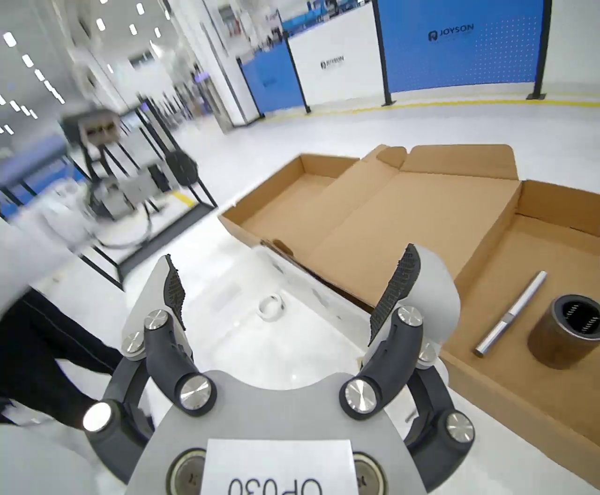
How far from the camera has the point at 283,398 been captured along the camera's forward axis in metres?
0.062

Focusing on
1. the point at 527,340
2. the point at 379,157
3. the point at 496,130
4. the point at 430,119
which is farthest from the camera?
the point at 430,119

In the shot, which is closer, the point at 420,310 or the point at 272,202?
the point at 420,310

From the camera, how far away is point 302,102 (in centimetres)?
352.5

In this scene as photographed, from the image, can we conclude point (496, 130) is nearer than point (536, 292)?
No

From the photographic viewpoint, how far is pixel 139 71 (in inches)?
154.16

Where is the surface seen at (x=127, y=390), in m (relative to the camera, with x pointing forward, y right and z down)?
(0.072, -0.052, 0.043)

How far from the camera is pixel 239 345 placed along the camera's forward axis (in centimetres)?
38.7

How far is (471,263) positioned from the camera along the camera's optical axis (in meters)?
0.288

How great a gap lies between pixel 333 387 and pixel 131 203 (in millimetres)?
354

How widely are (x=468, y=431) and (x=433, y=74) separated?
3290mm

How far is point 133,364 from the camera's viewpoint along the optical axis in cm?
7.8

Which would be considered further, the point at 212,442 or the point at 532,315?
the point at 532,315

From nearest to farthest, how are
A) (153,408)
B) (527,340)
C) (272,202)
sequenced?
(527,340)
(153,408)
(272,202)

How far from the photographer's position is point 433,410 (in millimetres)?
73

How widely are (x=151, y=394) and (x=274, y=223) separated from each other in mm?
418

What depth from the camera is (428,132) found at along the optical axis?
190.0 centimetres

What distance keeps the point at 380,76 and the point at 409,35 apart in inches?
20.07

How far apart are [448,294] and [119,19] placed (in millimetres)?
6062

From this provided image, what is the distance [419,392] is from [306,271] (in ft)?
0.841

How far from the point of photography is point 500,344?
257 mm

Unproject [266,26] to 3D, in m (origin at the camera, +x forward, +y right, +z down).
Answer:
(3.429, -0.365, -3.709)

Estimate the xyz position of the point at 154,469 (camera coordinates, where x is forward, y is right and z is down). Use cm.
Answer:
(4.8, -2.9, 4.7)
